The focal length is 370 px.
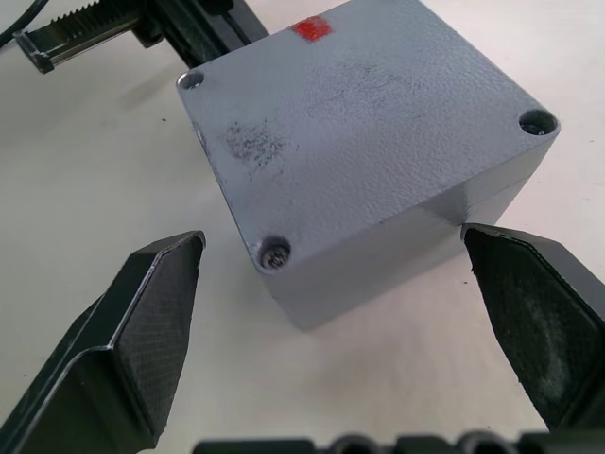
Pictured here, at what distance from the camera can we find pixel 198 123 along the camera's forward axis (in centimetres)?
10.3

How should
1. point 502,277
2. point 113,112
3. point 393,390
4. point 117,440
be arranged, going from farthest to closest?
point 113,112, point 393,390, point 502,277, point 117,440

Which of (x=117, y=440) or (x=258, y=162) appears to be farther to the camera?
(x=258, y=162)

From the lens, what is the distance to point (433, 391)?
11.0 centimetres

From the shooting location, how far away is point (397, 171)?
8.5cm

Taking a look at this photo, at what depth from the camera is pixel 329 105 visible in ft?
0.321

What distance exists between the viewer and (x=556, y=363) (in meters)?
0.066

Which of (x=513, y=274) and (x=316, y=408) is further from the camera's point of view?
(x=316, y=408)

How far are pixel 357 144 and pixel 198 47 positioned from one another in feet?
0.297

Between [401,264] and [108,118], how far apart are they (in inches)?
6.45

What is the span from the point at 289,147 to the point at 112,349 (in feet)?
0.196

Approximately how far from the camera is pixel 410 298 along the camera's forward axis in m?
0.125

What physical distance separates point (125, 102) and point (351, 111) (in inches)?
5.73

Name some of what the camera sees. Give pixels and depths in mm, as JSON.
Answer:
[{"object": "lid", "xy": [368, 104], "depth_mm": 96}, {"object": "screw", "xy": [274, 253], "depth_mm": 81}]

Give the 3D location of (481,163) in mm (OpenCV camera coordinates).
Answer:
(40, -14, 82)

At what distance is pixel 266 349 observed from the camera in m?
0.119

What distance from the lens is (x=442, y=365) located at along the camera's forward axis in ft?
0.370

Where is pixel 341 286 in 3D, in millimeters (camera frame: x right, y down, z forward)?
(11, 17, 103)
